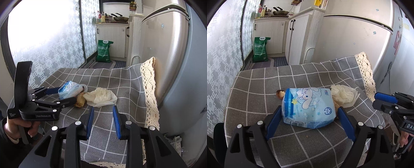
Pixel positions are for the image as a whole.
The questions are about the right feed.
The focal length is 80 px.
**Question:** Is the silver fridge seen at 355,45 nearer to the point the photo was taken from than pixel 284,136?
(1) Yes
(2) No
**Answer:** 2

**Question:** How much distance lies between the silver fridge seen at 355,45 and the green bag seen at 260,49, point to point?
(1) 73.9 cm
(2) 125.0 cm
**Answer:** 2

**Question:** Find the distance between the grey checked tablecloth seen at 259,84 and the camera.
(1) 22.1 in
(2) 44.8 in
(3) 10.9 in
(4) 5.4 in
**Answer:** 4

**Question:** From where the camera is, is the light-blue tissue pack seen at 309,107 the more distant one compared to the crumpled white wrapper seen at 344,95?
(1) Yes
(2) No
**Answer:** 2

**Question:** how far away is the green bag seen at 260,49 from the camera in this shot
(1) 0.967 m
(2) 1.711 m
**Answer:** 1

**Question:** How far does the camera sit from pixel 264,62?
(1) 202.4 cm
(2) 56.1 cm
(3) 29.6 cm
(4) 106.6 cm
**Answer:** 4

